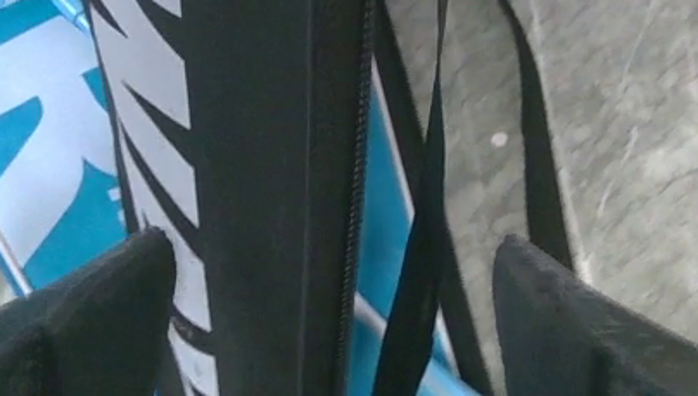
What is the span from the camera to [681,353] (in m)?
0.087

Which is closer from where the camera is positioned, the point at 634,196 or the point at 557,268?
the point at 557,268

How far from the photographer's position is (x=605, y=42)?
348 millimetres

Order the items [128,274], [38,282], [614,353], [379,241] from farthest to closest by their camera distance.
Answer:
[379,241], [38,282], [128,274], [614,353]

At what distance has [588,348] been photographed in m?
0.088

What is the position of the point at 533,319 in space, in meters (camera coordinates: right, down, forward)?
(0.026, 0.017, 0.105)

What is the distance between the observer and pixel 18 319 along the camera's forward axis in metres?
0.096

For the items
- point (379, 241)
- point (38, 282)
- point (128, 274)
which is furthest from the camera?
point (379, 241)

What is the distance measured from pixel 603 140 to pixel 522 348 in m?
0.257

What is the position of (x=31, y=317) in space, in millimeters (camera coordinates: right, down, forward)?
(-40, 15, 96)

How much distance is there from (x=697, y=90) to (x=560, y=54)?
7.0cm

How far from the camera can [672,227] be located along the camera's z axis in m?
0.347

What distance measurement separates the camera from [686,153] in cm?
34.9

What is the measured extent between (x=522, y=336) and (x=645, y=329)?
2.0 centimetres

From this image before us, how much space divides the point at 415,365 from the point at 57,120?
0.181 meters

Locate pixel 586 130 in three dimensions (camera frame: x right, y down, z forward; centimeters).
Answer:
(11.1, -3.2, 34.5)

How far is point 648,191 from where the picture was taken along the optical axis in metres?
0.346

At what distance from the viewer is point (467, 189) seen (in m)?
0.338

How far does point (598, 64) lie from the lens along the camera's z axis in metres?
0.347

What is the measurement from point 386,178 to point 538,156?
0.072 m

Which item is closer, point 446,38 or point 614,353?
point 614,353

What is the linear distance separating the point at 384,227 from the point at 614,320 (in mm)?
234

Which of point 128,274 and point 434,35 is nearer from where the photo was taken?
point 128,274
